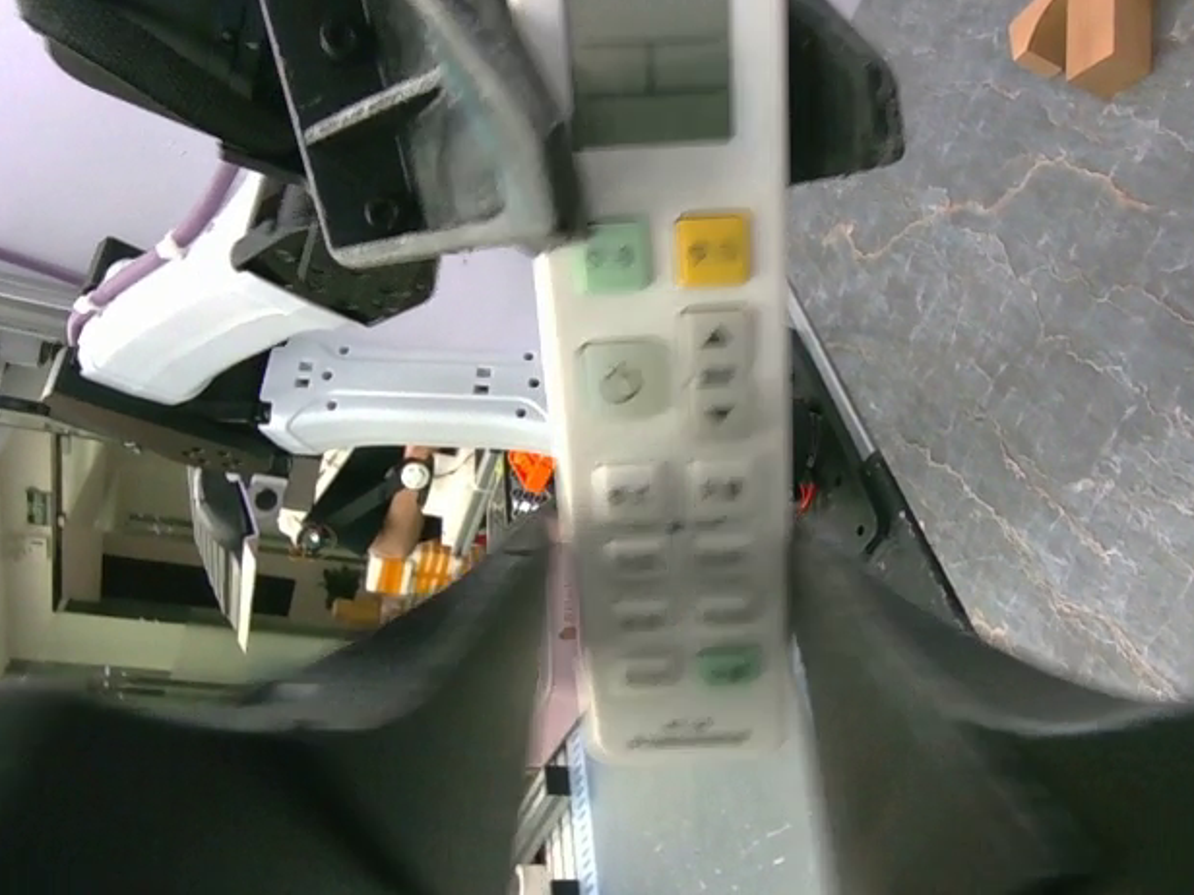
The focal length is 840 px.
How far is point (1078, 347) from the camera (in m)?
0.365
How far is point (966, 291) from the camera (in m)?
0.441
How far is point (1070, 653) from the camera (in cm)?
33.8
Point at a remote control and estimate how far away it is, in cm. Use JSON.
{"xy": [659, 37], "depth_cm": 10.8}
